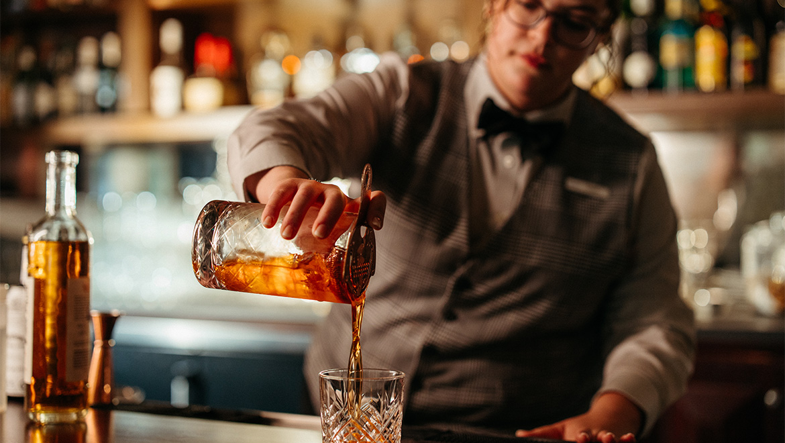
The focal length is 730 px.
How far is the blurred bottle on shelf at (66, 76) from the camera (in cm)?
314.5
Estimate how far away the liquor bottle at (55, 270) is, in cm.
90.5
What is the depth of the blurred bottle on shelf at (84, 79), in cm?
306.4
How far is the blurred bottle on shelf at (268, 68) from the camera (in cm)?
280.3
